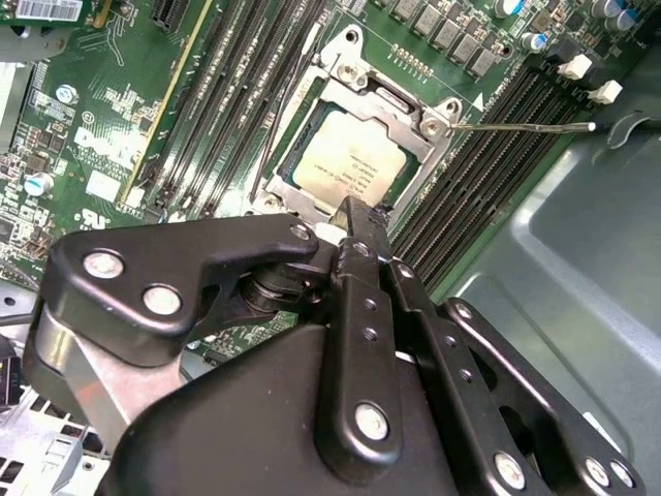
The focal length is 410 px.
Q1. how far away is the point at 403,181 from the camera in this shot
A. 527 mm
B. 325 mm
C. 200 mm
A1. C. 200 mm

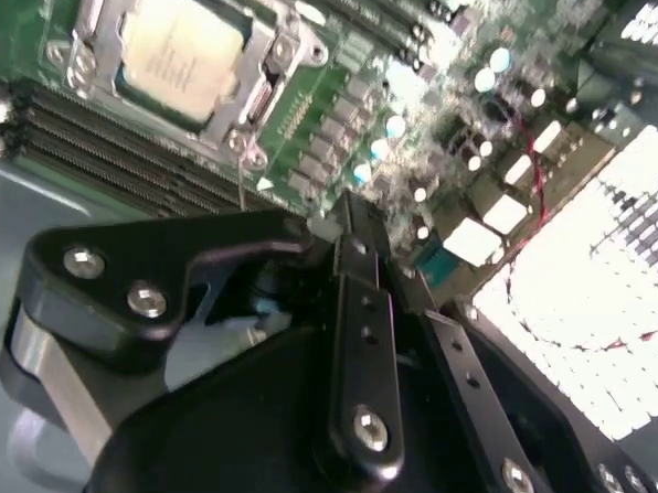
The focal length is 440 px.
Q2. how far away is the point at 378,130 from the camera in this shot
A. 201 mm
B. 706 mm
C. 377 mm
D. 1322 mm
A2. A. 201 mm

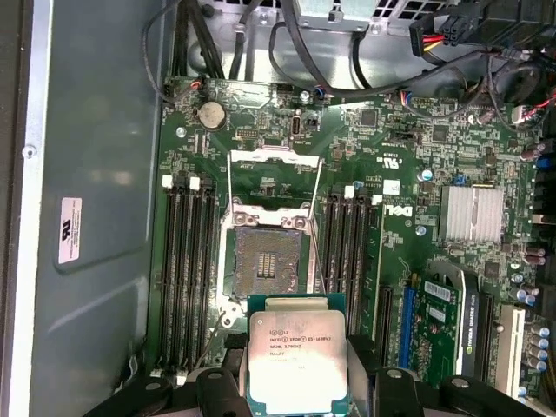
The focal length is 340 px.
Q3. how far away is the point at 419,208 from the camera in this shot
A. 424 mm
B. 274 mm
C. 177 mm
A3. B. 274 mm

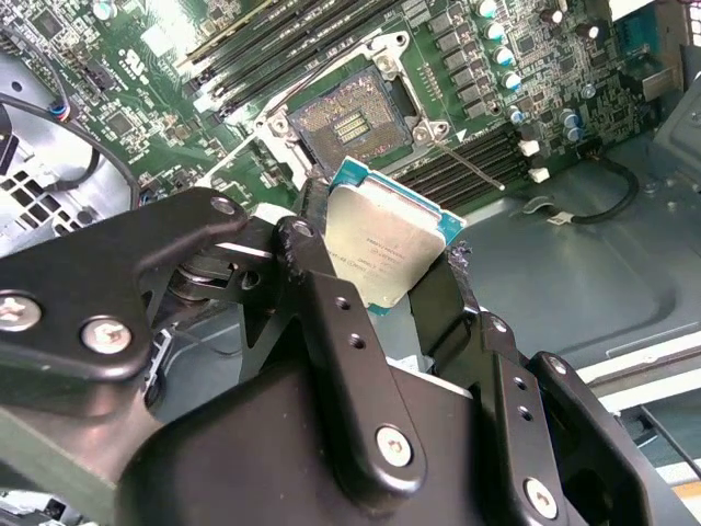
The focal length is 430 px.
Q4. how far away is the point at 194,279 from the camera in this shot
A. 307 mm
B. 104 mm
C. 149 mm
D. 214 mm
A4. B. 104 mm

